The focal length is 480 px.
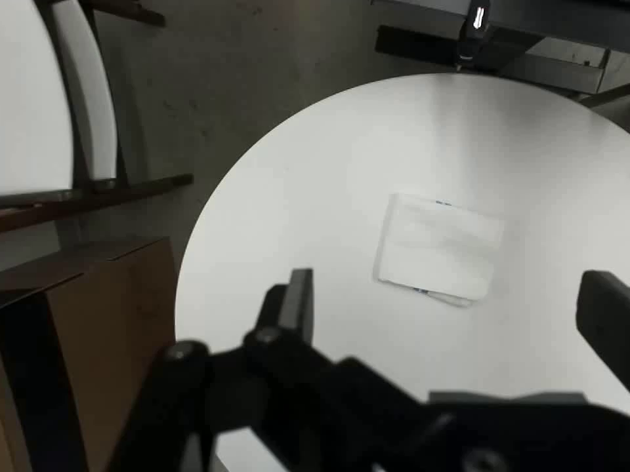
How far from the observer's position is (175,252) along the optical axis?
1.80 metres

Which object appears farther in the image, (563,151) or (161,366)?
(563,151)

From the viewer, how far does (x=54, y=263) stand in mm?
1475

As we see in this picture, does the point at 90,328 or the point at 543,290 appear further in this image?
the point at 90,328

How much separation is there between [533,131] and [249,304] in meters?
0.53

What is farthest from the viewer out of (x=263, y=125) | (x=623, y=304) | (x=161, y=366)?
(x=263, y=125)

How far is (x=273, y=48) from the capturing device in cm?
159.3

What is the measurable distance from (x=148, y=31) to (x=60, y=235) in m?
0.75

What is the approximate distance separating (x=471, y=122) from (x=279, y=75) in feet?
3.41

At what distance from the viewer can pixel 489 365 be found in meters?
0.75

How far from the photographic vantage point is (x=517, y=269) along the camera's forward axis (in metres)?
0.71

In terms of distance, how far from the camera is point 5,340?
1076mm

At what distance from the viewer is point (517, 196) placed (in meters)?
0.69

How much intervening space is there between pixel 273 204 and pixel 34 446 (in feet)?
2.67

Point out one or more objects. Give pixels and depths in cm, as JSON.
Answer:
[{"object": "folded cloth", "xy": [440, 249], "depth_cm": 72.7}, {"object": "table", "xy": [300, 196], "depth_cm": 77.5}]

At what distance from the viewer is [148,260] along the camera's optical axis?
5.071 feet

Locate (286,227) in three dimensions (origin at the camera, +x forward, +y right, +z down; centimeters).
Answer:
(79.0, -4.5, -1.4)

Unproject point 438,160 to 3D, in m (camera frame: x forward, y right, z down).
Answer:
(0.712, 0.185, -0.114)
